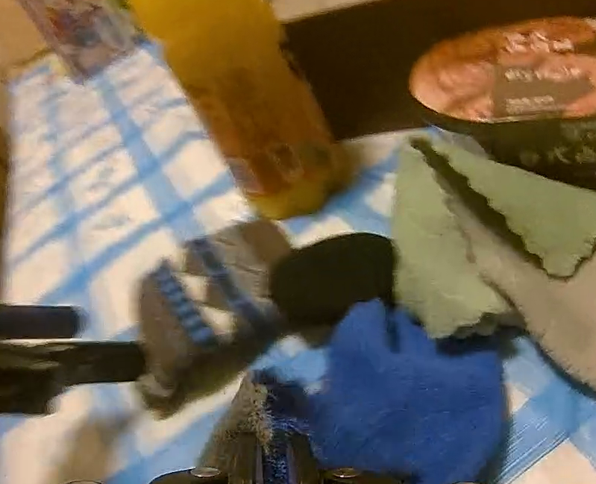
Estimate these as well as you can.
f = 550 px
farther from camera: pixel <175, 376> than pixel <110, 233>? No.
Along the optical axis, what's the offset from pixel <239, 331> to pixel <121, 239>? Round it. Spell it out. Eighteen centimetres.
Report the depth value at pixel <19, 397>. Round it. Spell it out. Nineteen centimetres.
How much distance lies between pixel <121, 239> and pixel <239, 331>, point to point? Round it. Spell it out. Twenty-three centimetres.
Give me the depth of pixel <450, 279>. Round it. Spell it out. Twenty-six centimetres.
